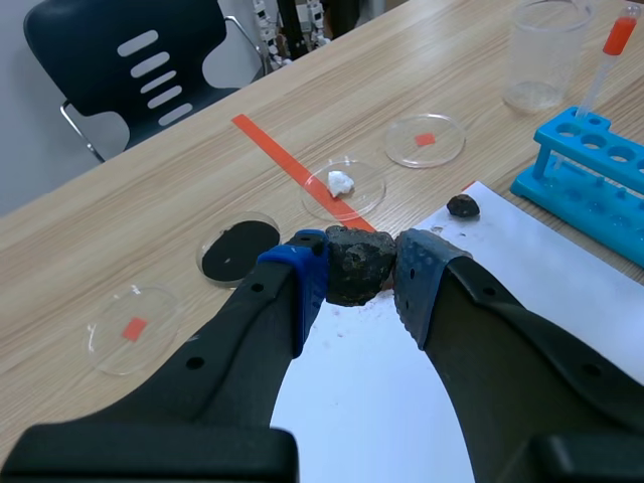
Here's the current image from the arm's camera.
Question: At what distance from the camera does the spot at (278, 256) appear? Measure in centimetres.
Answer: 11.8 cm, roughly.

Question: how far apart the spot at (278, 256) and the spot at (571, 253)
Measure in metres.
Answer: ~0.306 m

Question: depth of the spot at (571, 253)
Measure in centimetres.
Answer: Somewhere near 33.0 cm.

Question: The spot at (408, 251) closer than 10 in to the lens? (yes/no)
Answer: yes

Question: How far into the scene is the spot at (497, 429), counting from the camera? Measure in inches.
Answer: About 3.6 in.

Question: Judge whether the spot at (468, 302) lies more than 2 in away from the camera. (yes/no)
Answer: yes

